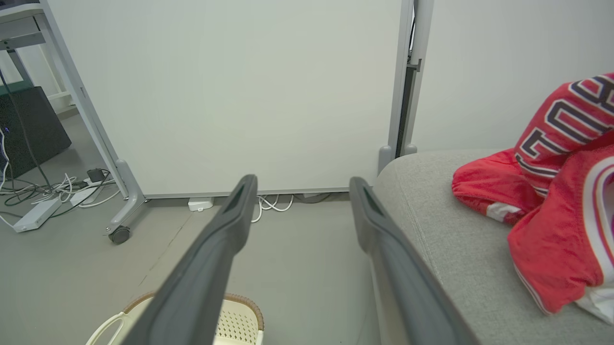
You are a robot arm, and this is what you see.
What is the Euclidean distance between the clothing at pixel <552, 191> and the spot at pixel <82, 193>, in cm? ~160.8 cm.
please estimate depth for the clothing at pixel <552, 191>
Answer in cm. ~21.6 cm.
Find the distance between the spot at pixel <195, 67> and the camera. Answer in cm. ~67.6 cm.
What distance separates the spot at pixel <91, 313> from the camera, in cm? ~60.2 cm.
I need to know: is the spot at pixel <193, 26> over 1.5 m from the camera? Nope.
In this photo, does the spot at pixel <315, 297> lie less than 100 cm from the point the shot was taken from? Yep.
